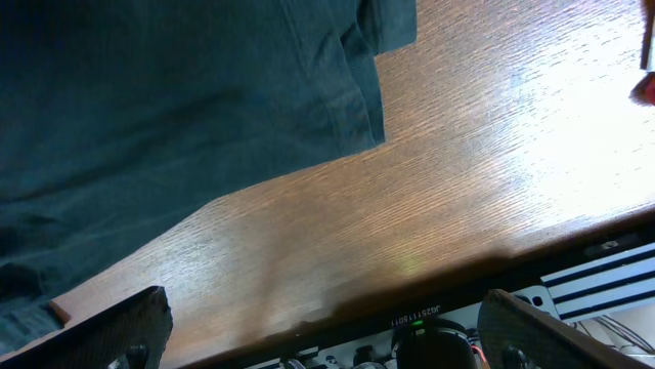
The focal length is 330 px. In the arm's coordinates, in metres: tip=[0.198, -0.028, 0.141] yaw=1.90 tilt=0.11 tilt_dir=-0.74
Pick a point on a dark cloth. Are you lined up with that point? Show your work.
Dark cloth: at (176, 98)
Going straight down, the gripper lands at: (347, 133)
Offset right in the picture ≈ -0.120 m
Offset up in the picture ≈ 0.019 m
Picture right, in the arm's axes = (cos(yaw), sin(yaw)) = (cos(1.90), sin(1.90)) = (-0.323, 0.946)
Picture up, in the arm's axes = (-sin(yaw), cos(yaw)) = (-0.946, -0.323)
Move = offset right * picture right + offset up * picture up = -0.120 * (-0.323, 0.946) + 0.019 * (-0.946, -0.323) = (0.021, -0.120) m
Goal = tip + move = (0.198, -0.028) + (0.021, -0.120) = (0.219, -0.148) m
Length of the move = sqrt(0.021^2 + (-0.120)^2) = 0.122 m
Lined up (within 0.02 m)? 0.122 >= 0.02, so no
